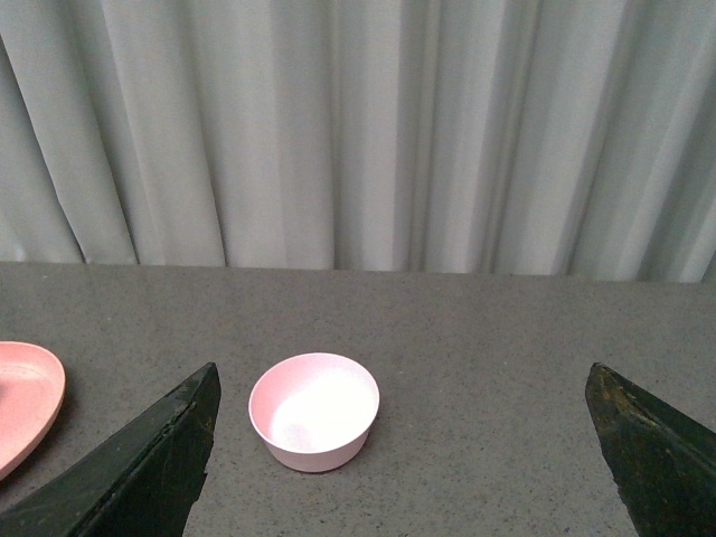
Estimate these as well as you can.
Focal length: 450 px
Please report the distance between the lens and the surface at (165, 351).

54.6 centimetres

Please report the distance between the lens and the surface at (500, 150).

65.1 centimetres

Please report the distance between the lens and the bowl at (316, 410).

46.3 centimetres

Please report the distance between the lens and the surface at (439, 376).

51.0 centimetres

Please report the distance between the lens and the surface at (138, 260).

73.1 centimetres

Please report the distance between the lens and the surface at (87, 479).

6.5 centimetres

